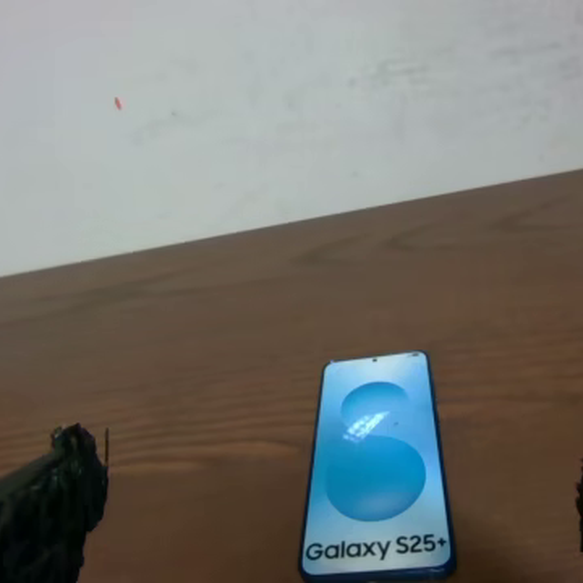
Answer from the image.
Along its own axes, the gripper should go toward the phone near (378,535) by 1.7 cm to the right and 14.5 cm down.
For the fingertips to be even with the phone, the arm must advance 10.5 cm.
